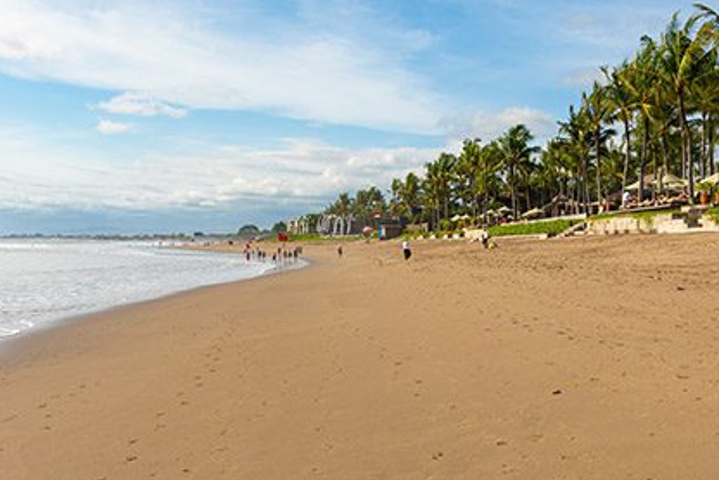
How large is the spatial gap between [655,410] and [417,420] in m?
2.52

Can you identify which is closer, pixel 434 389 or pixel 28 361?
pixel 434 389

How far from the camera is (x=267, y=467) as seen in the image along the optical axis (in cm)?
610

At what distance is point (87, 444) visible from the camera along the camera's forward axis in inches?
279

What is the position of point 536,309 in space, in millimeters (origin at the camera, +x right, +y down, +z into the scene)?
(4075, 1614, 15307)

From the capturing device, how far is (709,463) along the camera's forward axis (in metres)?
5.62

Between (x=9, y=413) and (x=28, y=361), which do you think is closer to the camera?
(x=9, y=413)

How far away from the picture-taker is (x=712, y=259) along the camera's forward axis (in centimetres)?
2354

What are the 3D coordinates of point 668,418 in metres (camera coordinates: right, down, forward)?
(3.11, 1.81, 6.82)

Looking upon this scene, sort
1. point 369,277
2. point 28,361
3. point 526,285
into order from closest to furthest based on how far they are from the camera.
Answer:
point 28,361 < point 526,285 < point 369,277

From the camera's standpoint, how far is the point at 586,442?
247 inches

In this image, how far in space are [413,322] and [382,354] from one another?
377 cm

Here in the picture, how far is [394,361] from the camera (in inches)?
413

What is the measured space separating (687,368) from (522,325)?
4.37 m

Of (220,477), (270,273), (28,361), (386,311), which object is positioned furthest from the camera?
(270,273)

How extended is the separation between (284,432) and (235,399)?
1.82 metres

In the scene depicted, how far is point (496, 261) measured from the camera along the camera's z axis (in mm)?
35581

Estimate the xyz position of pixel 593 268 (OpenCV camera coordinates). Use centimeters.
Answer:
(896, 107, 2544)

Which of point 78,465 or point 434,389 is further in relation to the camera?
point 434,389

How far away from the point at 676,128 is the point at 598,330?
67345 millimetres

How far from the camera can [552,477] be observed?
549 centimetres

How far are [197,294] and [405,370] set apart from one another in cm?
1894

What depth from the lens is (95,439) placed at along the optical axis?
726cm
